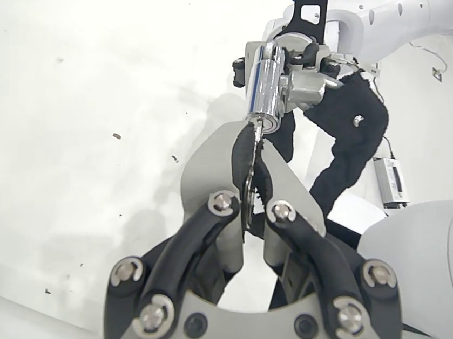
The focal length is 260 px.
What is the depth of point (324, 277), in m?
0.069
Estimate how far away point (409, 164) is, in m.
1.643
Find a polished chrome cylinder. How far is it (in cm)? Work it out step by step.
Pixel: (264, 92)
Opposite edges: (247, 85), (280, 88)
Apparent size = sqrt((280 - 247)^2 + (88 - 85)^2) = 33 px
Physical size: about 1.8 cm
Depth = focal length * physical size / apparent size = 260 * 1.8 / 33 = 14.2 cm
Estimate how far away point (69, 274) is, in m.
0.267
